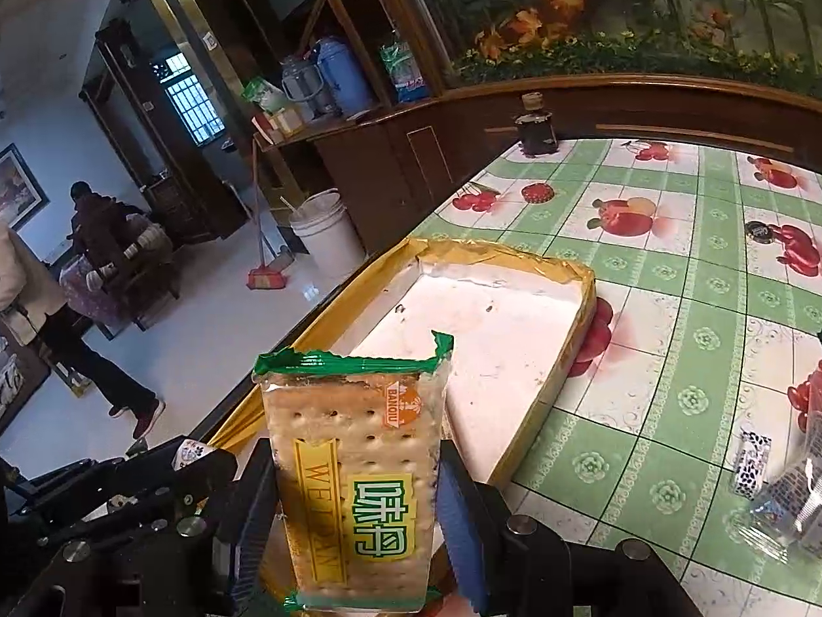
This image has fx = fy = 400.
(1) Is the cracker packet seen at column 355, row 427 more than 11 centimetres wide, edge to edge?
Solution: no
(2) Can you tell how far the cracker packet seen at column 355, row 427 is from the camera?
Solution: Estimated at 4.2 inches.
